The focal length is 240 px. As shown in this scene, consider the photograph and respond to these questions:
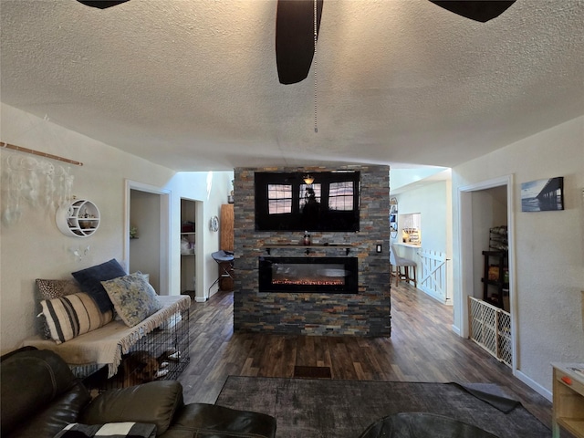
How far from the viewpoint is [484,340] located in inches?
117

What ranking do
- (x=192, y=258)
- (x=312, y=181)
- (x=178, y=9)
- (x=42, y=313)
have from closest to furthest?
(x=178, y=9), (x=42, y=313), (x=312, y=181), (x=192, y=258)

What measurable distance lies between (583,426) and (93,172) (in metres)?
4.12

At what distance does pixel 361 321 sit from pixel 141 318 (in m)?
2.63

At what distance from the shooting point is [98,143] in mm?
2377

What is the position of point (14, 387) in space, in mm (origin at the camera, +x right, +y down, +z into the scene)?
(-1299, 787, 1144)

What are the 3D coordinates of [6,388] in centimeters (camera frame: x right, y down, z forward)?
(-131, 78, 112)

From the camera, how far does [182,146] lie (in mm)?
2516

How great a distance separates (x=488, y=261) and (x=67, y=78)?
174 inches

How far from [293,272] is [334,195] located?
1.23m

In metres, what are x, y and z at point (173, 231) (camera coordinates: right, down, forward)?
(-1.84, 0.19, 3.81)

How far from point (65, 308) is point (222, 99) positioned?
1.85m

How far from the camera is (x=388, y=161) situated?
10.3 ft

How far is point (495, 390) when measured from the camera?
2.21 m

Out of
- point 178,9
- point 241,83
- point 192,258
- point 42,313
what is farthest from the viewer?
point 192,258

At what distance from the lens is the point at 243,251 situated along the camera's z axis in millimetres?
3496

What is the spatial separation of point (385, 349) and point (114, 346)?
2762mm

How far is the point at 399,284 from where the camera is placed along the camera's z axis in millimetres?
6105

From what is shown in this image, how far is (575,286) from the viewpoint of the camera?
191 cm

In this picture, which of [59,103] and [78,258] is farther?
[78,258]

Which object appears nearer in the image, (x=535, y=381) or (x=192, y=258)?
(x=535, y=381)

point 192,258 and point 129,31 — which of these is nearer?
point 129,31

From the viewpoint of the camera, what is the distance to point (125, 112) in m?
1.75
